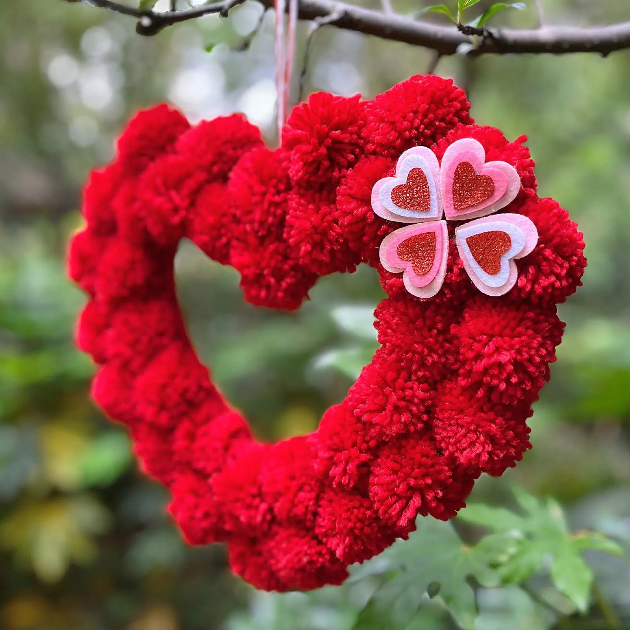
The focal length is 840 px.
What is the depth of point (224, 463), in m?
0.646
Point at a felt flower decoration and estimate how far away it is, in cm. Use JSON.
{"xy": [456, 203], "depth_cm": 52.2}
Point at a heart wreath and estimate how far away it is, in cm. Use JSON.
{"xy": [281, 254], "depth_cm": 58.1}
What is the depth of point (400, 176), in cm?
52.2
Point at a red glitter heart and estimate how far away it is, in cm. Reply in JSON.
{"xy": [470, 187], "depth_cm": 51.4}
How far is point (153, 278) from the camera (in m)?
0.690
